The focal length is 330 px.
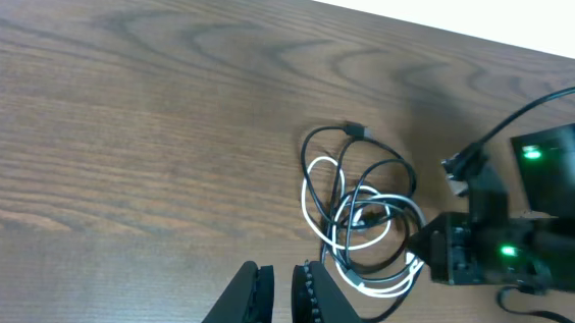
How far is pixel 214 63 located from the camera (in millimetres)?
429

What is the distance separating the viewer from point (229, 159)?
402 mm

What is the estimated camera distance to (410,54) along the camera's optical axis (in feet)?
1.712

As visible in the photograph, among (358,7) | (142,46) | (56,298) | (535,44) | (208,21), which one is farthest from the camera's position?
(535,44)

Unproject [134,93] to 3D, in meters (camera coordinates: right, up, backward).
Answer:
(-0.183, 0.081, -0.391)

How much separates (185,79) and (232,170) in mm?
130

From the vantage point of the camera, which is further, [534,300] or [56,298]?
[534,300]

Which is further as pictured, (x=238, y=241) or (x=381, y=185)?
(x=381, y=185)

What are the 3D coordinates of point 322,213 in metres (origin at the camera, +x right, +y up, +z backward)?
(0.043, -0.064, -0.405)

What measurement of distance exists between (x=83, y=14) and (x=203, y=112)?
18.9 centimetres

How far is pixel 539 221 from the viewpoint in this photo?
0.864 ft

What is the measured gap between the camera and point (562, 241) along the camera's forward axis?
0.783ft

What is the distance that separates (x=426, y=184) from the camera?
46.8 cm

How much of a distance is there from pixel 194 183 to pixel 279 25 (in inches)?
10.02

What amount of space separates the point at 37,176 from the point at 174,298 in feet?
0.634

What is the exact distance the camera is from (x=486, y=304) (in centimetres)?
44.6

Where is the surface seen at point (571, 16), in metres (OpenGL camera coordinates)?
(0.447, 0.228, -0.523)

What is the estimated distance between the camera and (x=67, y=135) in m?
0.360

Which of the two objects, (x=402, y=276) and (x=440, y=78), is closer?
(x=402, y=276)

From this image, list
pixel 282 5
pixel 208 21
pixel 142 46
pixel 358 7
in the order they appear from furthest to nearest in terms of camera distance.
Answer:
pixel 358 7 → pixel 282 5 → pixel 208 21 → pixel 142 46

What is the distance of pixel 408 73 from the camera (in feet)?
1.677

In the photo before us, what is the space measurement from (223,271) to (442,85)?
42.9 cm

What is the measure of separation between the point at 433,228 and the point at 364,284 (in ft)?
0.412
